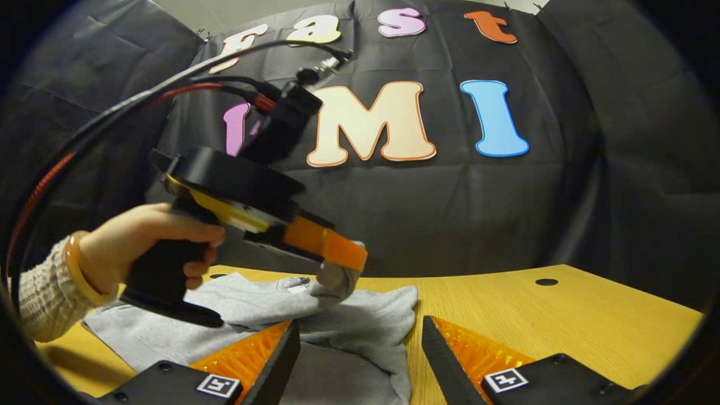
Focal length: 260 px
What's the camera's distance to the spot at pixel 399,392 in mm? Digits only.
161

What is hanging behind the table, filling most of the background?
A black sheet or curtain

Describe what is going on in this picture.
A person's hand holds a black and orange gripper device that is pinching grey cloth on a wooden table, with another gripper's jaws in the foreground and colourful letters on a black backdrop.

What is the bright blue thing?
It is a cut-out of the letter I.

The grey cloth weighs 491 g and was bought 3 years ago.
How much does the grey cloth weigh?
The grey cloth weighs 491 g.

